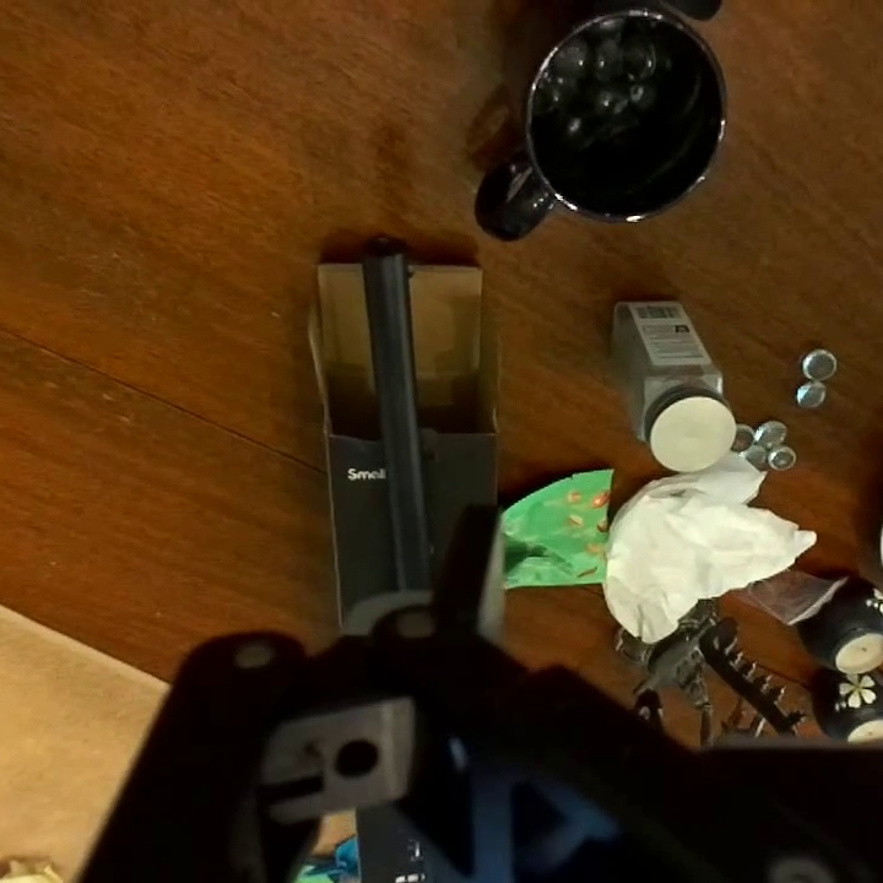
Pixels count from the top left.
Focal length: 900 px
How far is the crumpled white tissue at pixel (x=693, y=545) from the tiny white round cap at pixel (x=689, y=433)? About 17.0 cm apart.
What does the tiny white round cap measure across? Best guess: 4.3 cm.
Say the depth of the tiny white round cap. About 43.0 cm.
